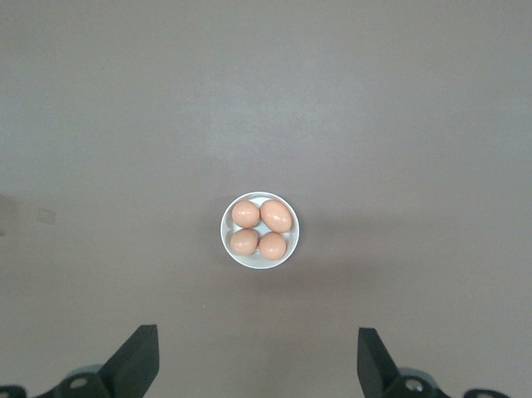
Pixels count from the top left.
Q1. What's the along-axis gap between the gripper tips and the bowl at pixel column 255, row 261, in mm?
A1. Still 362 mm.

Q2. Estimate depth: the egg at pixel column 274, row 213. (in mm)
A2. 513 mm, roughly.

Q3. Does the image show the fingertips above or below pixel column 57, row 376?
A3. In the image, the fingertips are above pixel column 57, row 376.

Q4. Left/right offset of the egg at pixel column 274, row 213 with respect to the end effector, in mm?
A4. Roughly 1 mm to the right.

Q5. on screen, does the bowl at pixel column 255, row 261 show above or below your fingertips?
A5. The bowl at pixel column 255, row 261 appears above the fingertips in the 2D image.

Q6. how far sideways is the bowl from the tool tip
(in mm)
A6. Best guess: 29 mm to the left.

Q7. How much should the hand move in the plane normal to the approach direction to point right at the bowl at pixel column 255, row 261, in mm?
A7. Go 29 mm to the left and 59 mm down.

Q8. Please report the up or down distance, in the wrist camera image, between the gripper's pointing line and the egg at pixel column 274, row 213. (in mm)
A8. Should be 18 mm up.

